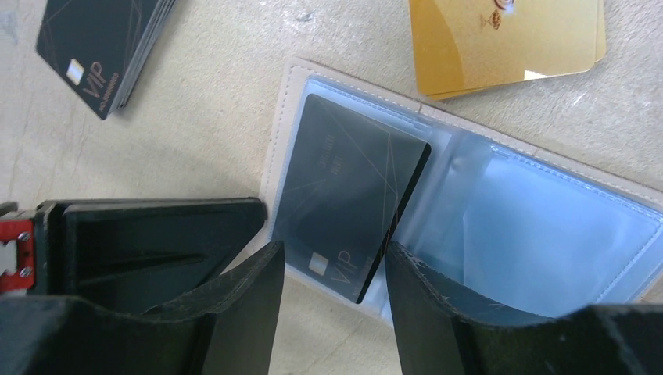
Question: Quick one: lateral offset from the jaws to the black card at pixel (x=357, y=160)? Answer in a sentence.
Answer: Centering the tool tip on the black card at pixel (x=357, y=160) calls for a sideways translation of 10 millimetres right.

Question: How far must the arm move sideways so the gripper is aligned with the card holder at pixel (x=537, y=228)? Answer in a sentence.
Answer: With respect to the gripper tips, the lateral displacement of the card holder at pixel (x=537, y=228) is 79 millimetres right.

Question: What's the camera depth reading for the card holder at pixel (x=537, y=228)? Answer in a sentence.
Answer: In camera coordinates, the card holder at pixel (x=537, y=228) has a depth of 130 millimetres.

